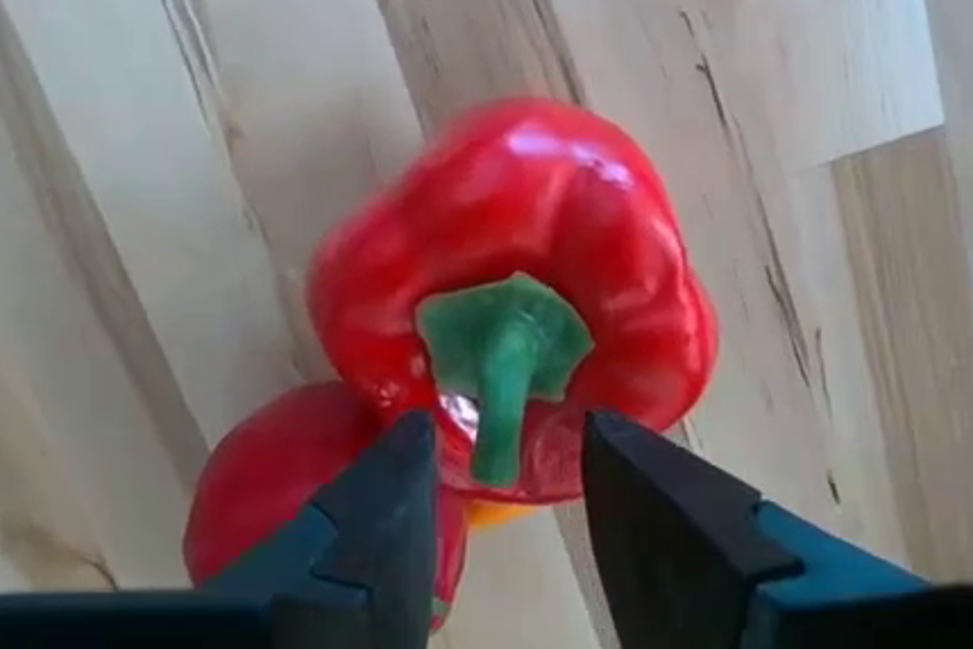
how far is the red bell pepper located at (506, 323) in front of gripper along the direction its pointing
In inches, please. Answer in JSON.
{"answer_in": 0.7}
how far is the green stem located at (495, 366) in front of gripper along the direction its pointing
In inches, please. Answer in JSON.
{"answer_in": 0.6}
